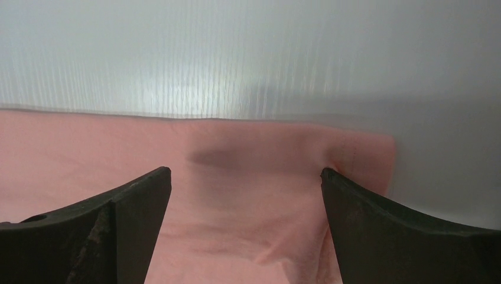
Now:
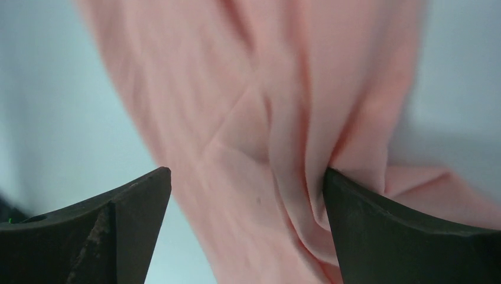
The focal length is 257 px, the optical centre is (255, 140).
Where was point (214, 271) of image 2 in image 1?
out of view
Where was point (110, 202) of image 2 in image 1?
on the gripper
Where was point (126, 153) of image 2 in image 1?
out of view
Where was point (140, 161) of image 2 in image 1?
out of view
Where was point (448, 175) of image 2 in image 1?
out of view
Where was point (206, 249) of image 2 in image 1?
out of view
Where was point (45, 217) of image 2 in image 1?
on the gripper
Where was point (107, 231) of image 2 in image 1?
on the gripper
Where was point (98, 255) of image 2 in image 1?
on the gripper
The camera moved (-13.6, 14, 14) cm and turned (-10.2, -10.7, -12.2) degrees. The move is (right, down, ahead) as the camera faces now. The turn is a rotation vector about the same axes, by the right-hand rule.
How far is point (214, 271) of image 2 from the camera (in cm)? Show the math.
Match in image 1: out of view, so can't triangulate
Depth ≈ 22.7 cm
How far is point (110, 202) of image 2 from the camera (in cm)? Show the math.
Match in image 1: it moves with the camera, so can't triangulate
Depth ≈ 9.0 cm
